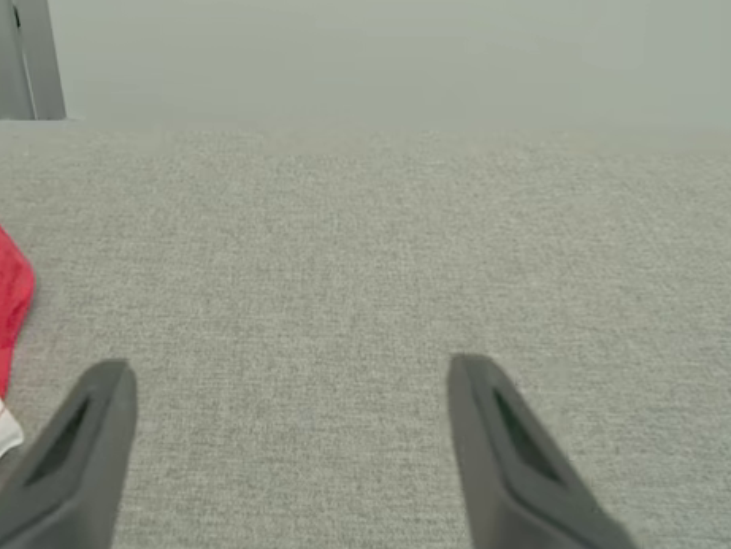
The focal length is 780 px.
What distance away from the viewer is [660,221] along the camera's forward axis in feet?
1.24

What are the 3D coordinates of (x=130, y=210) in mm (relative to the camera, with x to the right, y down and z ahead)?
(-106, -29, 344)

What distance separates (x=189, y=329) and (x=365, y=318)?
0.06 m

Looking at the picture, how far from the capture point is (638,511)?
22.9 centimetres

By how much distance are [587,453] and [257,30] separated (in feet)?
2.04

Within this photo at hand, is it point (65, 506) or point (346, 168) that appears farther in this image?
point (346, 168)

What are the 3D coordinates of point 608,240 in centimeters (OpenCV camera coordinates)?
(10.3, -1.4, 35.7)

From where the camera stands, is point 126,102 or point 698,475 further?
point 126,102

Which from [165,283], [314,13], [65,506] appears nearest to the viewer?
[65,506]

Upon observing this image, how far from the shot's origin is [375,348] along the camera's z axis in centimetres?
27.5

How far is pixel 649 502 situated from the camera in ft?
0.76

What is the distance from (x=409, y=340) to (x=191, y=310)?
0.264ft

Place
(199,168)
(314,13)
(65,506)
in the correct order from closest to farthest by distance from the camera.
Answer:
(65,506) → (199,168) → (314,13)

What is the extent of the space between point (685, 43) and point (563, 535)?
0.84 meters

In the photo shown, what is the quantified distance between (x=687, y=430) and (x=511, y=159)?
0.20 metres

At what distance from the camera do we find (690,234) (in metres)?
0.37

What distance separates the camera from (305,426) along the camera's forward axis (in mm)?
241

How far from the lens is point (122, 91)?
0.79 metres

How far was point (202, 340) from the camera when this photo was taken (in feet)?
0.89

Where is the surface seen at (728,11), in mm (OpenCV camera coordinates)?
(347, -252, 818)

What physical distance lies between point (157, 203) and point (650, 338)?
21.2cm

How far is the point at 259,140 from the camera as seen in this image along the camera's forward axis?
1.429 feet

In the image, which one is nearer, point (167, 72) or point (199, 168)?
point (199, 168)
